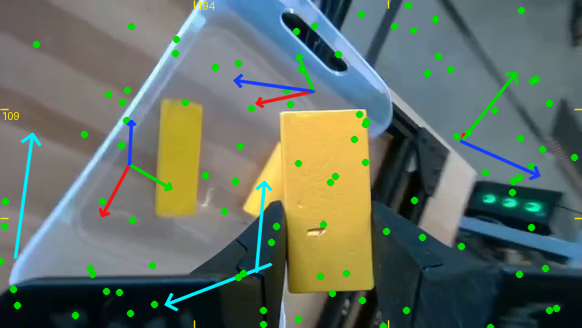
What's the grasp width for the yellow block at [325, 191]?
26 mm
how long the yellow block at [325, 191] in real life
55 mm
